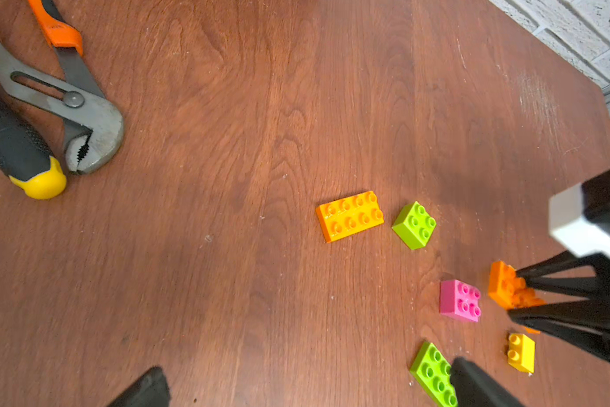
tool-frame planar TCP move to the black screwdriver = Left by 17.2 cm, up by 4.0 cm
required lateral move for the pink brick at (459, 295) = Right
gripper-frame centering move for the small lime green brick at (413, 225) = Right by 9.7 cm, down by 6.1 cm
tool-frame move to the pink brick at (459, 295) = Right by 14.9 cm, down by 12.6 cm, forward by 16.9 cm
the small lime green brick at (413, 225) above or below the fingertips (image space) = Above
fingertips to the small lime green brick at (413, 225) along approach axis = 19.0 cm
